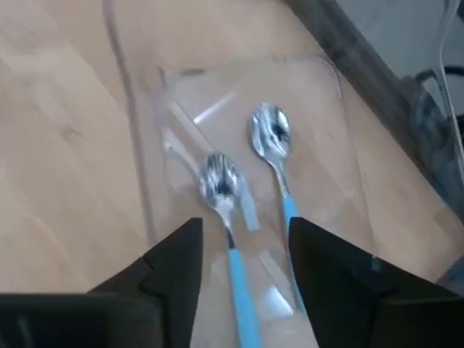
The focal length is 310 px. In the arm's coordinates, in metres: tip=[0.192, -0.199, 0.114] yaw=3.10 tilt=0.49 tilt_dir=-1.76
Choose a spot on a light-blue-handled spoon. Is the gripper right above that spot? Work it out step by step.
Light-blue-handled spoon: pixel (220, 178)
Spot straight below the gripper: (217, 221)
Offset right in the image ≈ 0.002 m
Offset up in the image ≈ 0.032 m
Image right, in the arm's axes = (cos(yaw), sin(yaw)) = (cos(3.10), sin(3.10)) = (-0.999, 0.042)
Image up, in the arm's axes = (-sin(yaw), cos(yaw)) = (-0.042, -0.999)
Move = offset right · image right + offset up · image up = 0.002 · (-0.999, 0.042) + 0.032 · (-0.042, -0.999) = (-0.003, -0.032) m
Target = tip + move = (0.192, -0.199) + (-0.003, -0.032) = (0.189, -0.231) m
Distance to move = √((-0.003)² + (-0.032)²) = 0.032 m
Lined up (within 0.02 m)? 0.032 ≥ 0.02, so no
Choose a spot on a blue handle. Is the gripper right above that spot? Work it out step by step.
Blue handle: pixel (246, 319)
Spot straight below the gripper: (217, 221)
Offset right in the image ≈ 0.020 m
Offset up in the image ≈ -0.067 m
Image right, in the arm's axes = (cos(yaw), sin(yaw)) = (cos(3.10), sin(3.10)) = (-0.999, 0.042)
Image up, in the arm's axes = (-sin(yaw), cos(yaw)) = (-0.042, -0.999)
Move = offset right · image right + offset up · image up = 0.020 · (-0.999, 0.042) + (-0.067) · (-0.042, -0.999) = (-0.017, 0.068) m
Target = tip + move = (0.192, -0.199) + (-0.017, 0.068) = (0.175, -0.131) m
Distance to move = √((-0.017)² + 0.068²) = 0.070 m
Lined up (within 0.02 m)? 0.070 ≥ 0.02, so no
